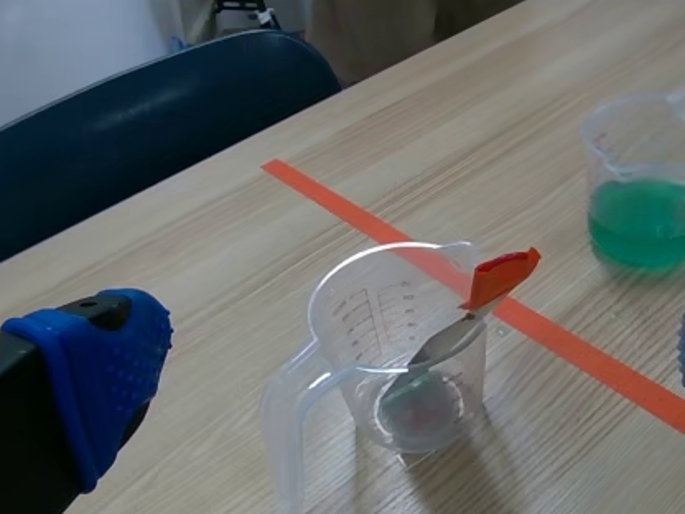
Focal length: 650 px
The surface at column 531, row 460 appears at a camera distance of 0.33 m.
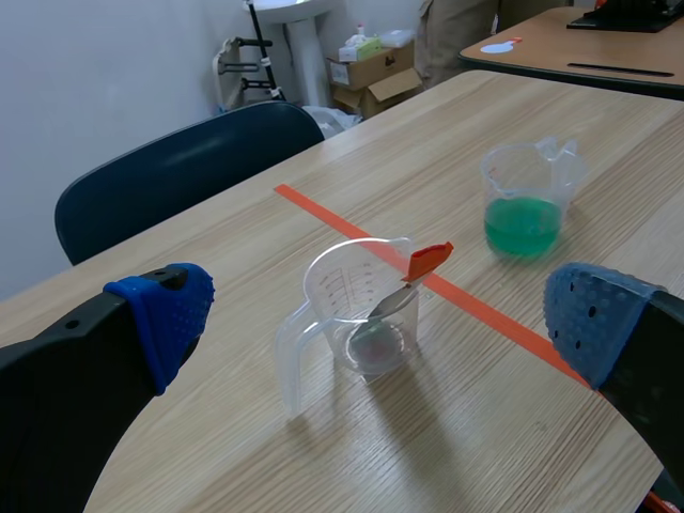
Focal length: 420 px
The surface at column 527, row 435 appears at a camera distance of 0.30 m.
